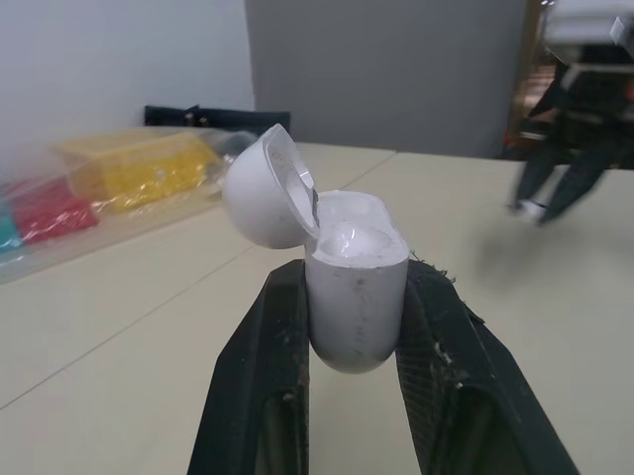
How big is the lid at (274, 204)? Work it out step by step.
True span ≈ 2.2 cm
Endpoints: (247, 149), (295, 246)
Apparent span = √((295 − 247)² + (246 − 149)²) = 108 px
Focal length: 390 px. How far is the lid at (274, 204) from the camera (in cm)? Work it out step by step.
Depth = focal length × true span / apparent span = 390 × 2.2 / 108 = 7.9 cm
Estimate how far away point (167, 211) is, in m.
0.456
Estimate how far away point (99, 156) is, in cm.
45.4
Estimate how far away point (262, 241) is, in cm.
8.0
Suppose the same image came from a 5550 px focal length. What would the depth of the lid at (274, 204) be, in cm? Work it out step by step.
Depth = focal length × true span / apparent span = 5550 × 2.2 / 108 = 113.1 cm
